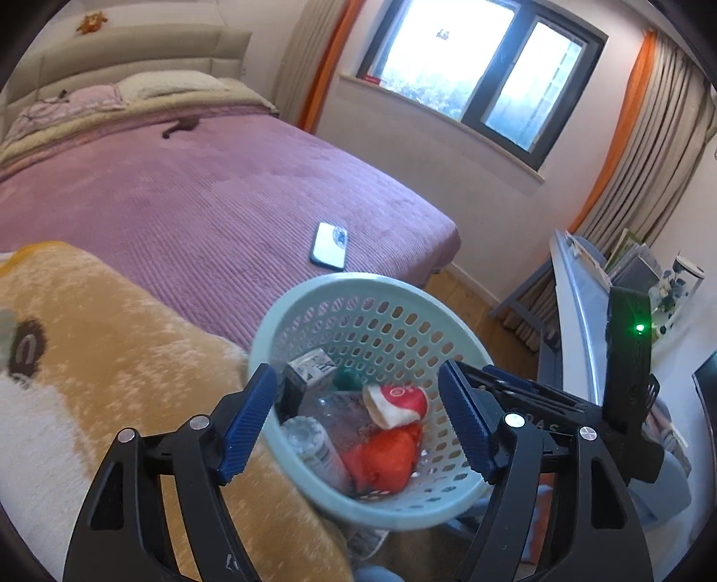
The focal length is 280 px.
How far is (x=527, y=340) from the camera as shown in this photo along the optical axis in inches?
63.77

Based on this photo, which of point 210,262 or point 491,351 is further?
point 491,351

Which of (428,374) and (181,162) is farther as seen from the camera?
(181,162)

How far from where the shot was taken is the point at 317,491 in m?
0.14

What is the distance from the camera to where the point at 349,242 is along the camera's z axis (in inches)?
26.61

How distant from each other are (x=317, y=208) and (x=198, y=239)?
0.35 m

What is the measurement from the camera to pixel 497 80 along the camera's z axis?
3.861 feet

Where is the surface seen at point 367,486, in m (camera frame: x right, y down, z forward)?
(0.010, 0.235, 0.284)

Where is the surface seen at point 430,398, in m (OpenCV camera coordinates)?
(0.101, 0.145, 0.367)

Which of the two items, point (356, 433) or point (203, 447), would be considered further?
point (356, 433)

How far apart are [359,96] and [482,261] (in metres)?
1.48

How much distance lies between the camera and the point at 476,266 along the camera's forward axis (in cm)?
173.1

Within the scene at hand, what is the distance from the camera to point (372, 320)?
0.36 m

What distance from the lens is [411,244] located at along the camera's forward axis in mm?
804

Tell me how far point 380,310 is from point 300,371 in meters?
0.12

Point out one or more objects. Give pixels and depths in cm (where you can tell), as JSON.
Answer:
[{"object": "phone", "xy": [330, 245], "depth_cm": 62.3}, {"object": "pale blue perforated basket", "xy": [314, 291], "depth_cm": 26.6}, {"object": "purple bed", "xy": [202, 188], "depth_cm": 61.0}, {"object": "yellow plush blanket", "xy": [112, 358]}, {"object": "orange crumpled bag", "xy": [386, 452], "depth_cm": 29.4}, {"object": "small carton", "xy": [312, 367], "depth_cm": 32.3}]

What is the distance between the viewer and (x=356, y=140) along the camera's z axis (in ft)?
5.96

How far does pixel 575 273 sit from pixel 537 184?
0.86m
